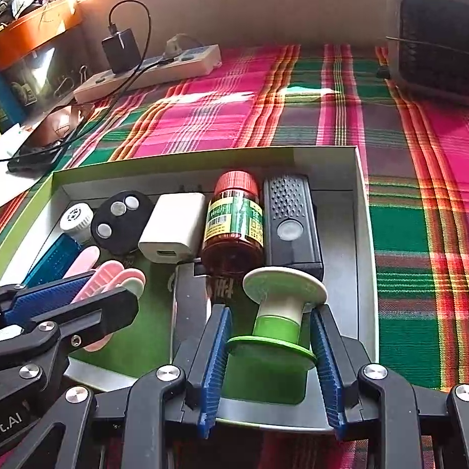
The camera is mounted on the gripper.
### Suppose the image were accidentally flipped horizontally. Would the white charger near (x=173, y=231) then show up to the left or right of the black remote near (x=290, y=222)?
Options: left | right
right

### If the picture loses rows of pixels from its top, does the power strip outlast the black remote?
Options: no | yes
no

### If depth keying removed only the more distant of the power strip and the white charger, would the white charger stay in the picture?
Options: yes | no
yes

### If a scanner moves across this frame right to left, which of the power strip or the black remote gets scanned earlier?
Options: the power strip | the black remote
the black remote

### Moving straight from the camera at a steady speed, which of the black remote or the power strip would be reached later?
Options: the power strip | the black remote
the power strip

